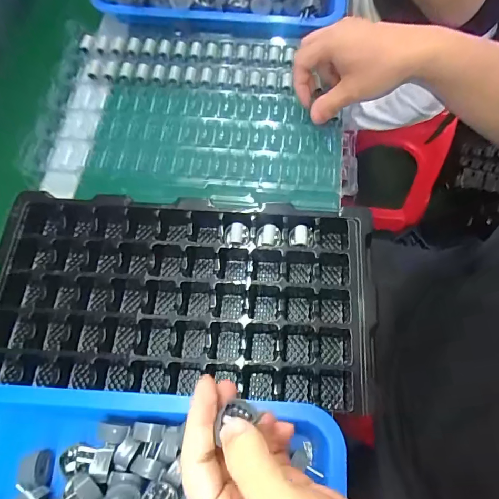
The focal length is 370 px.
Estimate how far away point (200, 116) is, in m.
0.424
